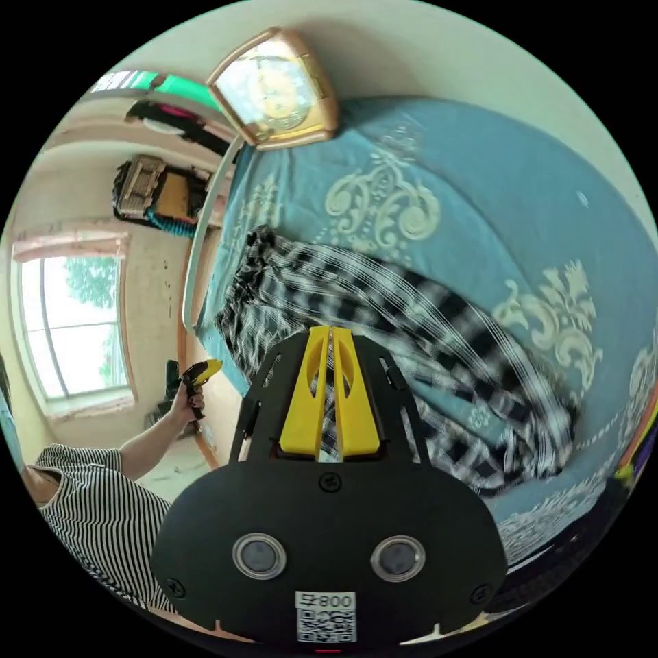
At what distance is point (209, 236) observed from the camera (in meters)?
1.728

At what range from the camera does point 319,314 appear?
1.202 feet

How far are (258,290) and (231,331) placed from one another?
0.560ft

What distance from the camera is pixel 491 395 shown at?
0.213 metres

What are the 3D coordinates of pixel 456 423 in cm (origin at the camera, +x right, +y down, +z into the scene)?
(20.1, 14.1, 25.0)

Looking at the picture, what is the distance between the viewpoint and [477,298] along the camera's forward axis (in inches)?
8.80

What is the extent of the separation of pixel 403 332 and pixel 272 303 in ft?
0.987

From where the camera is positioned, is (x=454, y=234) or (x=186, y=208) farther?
(x=186, y=208)

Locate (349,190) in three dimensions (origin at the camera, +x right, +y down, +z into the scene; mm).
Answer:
(34, -281, 309)

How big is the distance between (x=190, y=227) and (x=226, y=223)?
1443mm

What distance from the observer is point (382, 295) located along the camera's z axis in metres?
0.297

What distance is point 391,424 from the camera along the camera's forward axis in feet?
0.215

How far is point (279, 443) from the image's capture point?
61 mm

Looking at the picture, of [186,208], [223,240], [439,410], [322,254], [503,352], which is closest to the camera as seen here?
[503,352]

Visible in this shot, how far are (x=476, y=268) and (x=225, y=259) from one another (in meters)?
0.678

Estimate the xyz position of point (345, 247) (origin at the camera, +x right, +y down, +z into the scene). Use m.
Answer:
(0.025, -0.162, 0.329)

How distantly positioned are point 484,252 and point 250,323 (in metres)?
0.529

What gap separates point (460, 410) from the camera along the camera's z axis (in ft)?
0.812

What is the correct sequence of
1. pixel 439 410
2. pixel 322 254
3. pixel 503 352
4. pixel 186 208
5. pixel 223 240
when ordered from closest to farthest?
1. pixel 503 352
2. pixel 439 410
3. pixel 322 254
4. pixel 223 240
5. pixel 186 208

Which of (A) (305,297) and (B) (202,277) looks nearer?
(A) (305,297)

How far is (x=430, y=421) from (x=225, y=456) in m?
2.983

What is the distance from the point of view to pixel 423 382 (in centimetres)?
28.0

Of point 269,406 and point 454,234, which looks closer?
point 269,406
